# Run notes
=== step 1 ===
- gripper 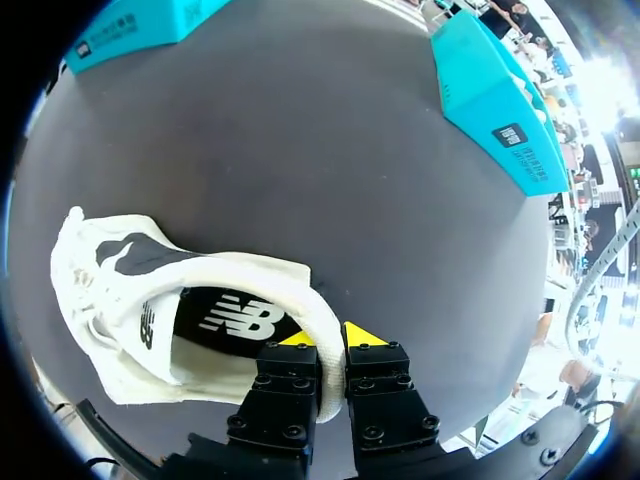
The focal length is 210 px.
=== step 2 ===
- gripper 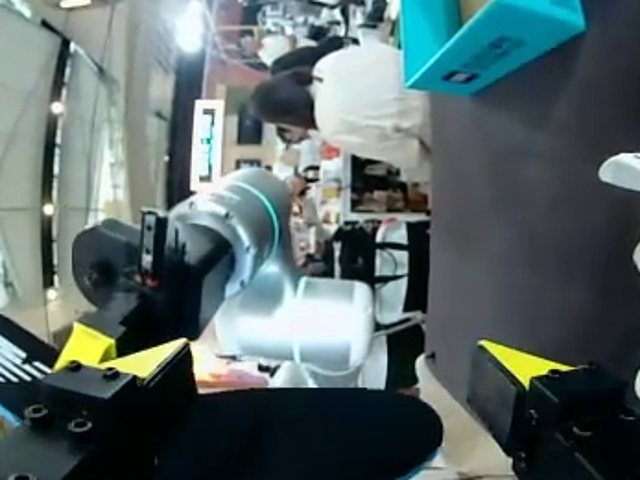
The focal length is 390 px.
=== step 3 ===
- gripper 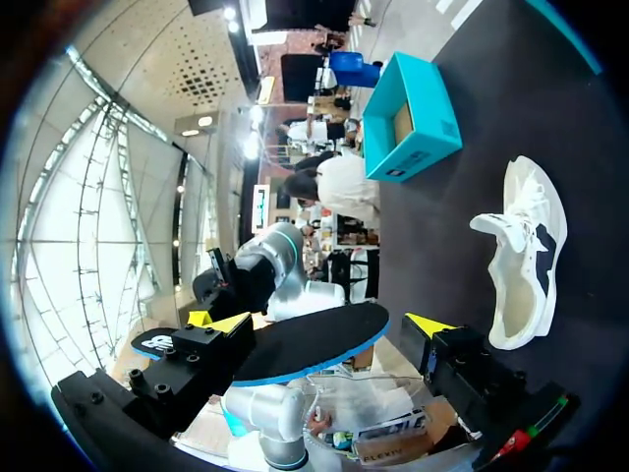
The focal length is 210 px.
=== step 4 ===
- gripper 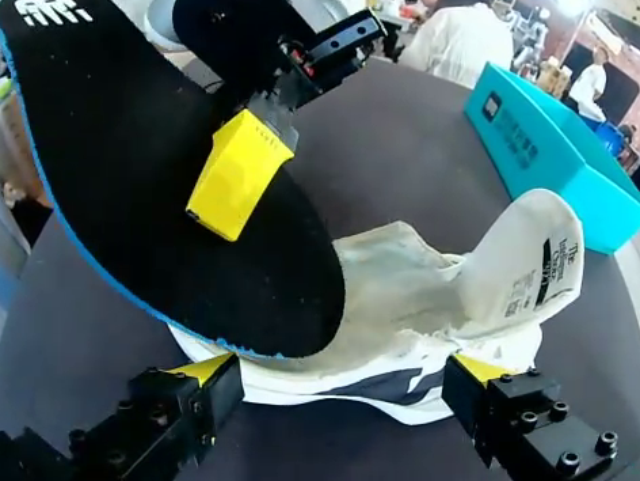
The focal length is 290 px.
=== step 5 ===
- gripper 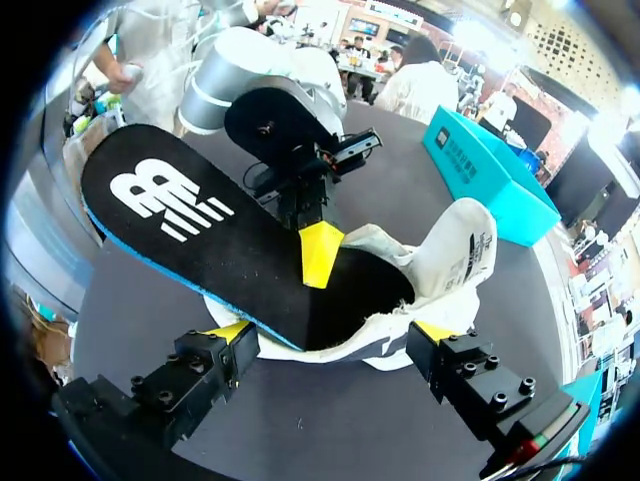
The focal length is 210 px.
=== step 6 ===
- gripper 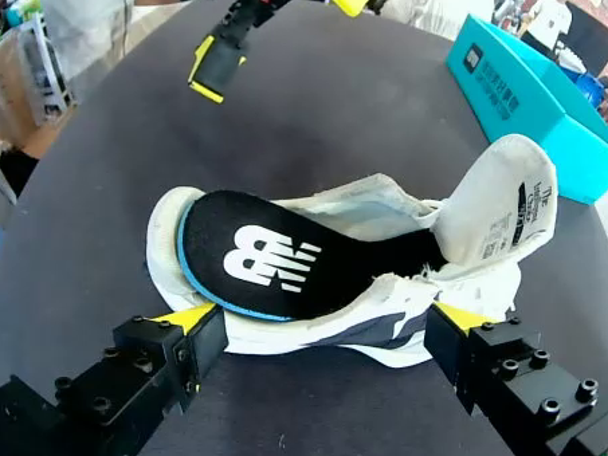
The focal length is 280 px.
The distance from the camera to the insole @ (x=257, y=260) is 5.2 in.
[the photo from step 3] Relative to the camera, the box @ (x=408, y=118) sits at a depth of 23.7 in.
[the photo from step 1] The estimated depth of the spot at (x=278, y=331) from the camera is 5.0 in.
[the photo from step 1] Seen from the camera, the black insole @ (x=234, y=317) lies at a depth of 4.7 in.
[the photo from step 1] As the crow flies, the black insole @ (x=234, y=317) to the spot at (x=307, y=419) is 3.6 in.
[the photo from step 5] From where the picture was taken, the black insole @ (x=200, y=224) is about 3.0 in away.
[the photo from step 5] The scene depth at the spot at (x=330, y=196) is 5.7 in.
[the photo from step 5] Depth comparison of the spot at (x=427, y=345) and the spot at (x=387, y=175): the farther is the spot at (x=387, y=175).
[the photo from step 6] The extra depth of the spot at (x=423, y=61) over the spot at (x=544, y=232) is 16.0 in.
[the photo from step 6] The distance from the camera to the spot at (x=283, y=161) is 11.3 in.
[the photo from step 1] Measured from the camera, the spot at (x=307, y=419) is 2.0 in away.
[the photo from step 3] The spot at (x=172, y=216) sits 180.4 in from the camera.
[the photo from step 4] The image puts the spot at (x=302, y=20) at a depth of 4.6 in.
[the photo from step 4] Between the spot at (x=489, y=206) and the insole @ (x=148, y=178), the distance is 15.9 in.
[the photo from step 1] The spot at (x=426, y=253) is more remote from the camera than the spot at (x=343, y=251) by 1.3 in.
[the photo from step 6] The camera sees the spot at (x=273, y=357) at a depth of 7.7 in.
